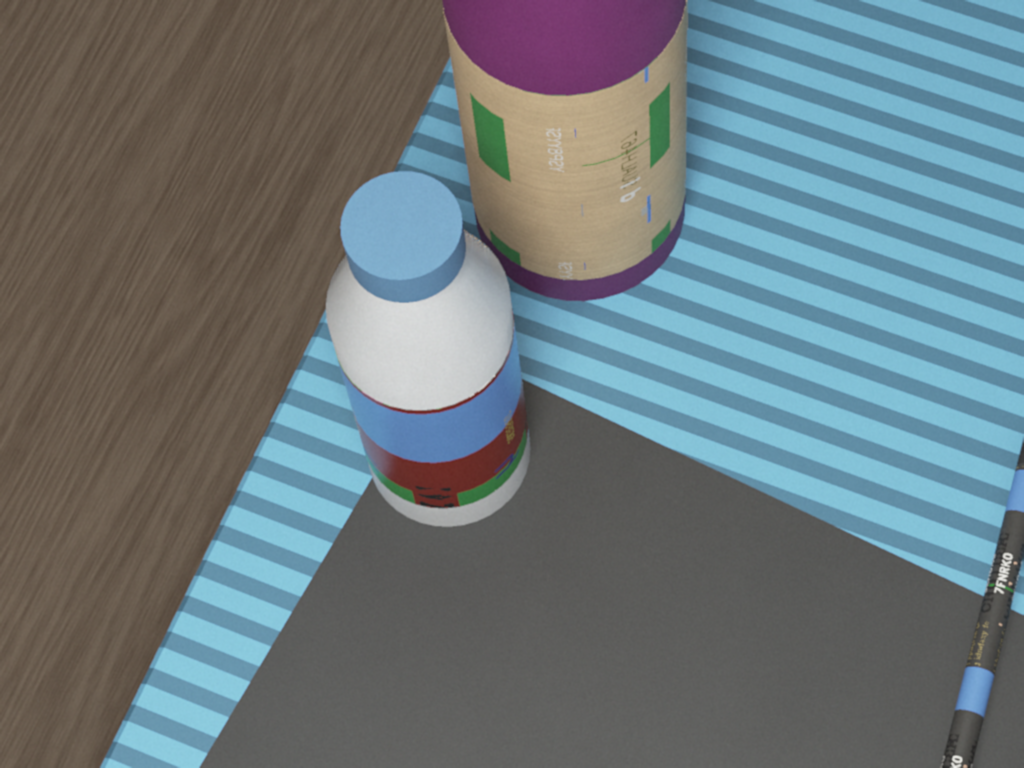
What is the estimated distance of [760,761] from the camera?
2.333 feet

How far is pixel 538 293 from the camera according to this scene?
774 mm

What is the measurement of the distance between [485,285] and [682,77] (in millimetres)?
93

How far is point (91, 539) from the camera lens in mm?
1740

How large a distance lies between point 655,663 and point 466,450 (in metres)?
0.09

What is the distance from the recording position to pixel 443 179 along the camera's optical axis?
0.79 m

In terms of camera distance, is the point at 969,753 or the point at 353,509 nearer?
the point at 969,753

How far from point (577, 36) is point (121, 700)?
113.0 centimetres

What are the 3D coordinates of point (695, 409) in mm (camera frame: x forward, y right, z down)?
(756, 55, 8)

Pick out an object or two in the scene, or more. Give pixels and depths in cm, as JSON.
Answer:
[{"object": "bottle", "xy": [428, 353], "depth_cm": 64.4}]

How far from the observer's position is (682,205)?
767 mm

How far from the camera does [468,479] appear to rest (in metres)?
0.71

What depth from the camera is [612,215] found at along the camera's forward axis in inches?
28.55

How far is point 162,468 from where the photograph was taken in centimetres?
175.9

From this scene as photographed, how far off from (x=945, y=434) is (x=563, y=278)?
0.12 m

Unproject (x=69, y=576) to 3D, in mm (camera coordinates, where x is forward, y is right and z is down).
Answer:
(1730, -302, 131)

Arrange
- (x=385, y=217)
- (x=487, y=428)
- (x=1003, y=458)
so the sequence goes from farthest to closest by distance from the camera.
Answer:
(x=1003, y=458)
(x=487, y=428)
(x=385, y=217)

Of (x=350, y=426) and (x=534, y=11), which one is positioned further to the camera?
(x=350, y=426)
